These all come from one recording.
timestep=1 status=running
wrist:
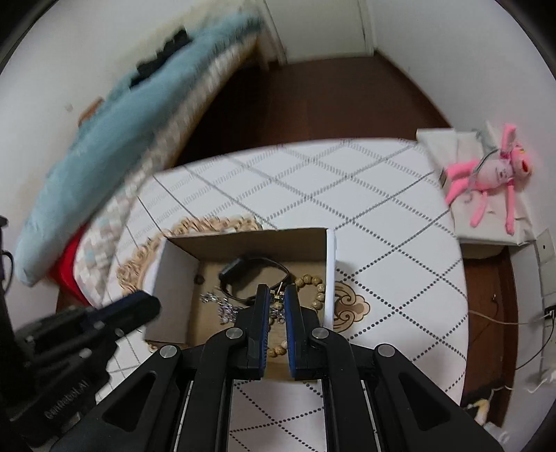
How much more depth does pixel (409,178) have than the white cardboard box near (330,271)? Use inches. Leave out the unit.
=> 3.4
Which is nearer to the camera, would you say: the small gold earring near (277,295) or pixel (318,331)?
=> pixel (318,331)
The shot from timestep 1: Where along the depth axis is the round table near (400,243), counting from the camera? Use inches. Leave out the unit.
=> 8.2
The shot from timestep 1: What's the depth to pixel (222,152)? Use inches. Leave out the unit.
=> 43.2
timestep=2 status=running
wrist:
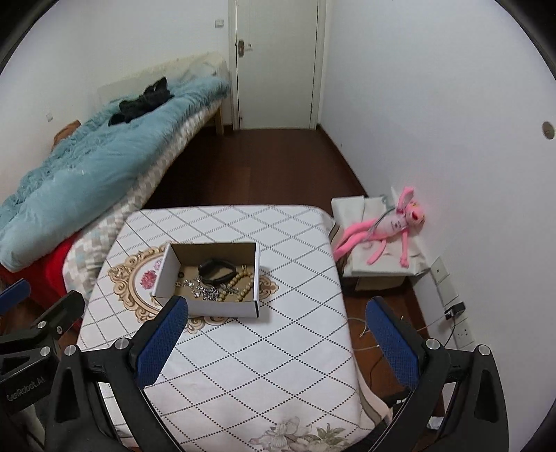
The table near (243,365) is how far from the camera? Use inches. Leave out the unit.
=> 11.8
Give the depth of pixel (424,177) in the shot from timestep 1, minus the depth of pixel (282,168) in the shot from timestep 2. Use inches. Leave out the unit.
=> -52.0
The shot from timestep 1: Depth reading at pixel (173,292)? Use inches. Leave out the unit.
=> 8.6
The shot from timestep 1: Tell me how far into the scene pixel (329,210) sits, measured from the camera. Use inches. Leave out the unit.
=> 9.9
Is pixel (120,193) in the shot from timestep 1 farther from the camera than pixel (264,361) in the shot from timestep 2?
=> Yes
